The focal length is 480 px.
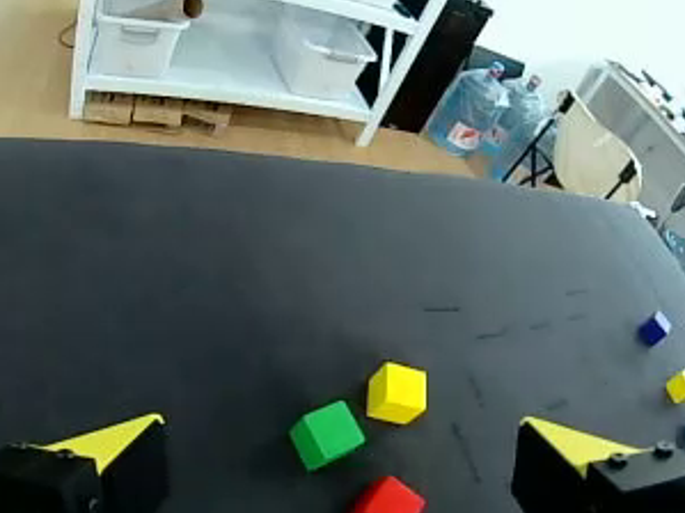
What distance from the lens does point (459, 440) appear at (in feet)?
1.090

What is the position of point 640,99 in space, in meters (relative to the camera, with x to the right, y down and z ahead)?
(1.710, -0.892, 2.281)

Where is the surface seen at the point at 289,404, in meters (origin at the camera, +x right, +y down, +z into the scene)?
(-0.034, 0.096, 0.302)

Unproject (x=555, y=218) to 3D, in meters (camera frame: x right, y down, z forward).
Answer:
(0.298, -0.052, 0.628)

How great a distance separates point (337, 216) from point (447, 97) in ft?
5.960

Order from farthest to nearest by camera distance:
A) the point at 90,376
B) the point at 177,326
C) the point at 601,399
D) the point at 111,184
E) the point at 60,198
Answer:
the point at 601,399
the point at 111,184
the point at 60,198
the point at 177,326
the point at 90,376

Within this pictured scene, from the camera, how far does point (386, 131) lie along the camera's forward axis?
2050mm

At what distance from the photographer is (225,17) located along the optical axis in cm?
170.1

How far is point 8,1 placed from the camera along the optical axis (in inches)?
65.03

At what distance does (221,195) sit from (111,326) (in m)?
0.156

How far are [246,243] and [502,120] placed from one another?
6.554 feet

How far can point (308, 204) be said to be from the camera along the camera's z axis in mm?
434

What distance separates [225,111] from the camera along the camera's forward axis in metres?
1.605

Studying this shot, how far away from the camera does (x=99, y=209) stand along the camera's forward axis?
33.4 cm

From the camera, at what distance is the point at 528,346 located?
16.94 inches

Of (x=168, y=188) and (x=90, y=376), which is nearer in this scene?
(x=90, y=376)

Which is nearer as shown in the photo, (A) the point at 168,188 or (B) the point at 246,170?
(A) the point at 168,188

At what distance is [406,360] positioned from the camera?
365mm

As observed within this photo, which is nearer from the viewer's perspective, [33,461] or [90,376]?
[33,461]

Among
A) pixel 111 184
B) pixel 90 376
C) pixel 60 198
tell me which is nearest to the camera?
pixel 90 376

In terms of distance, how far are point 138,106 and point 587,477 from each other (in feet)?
5.405

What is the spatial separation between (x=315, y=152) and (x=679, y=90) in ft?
9.315

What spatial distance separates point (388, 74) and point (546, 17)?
139.5 cm
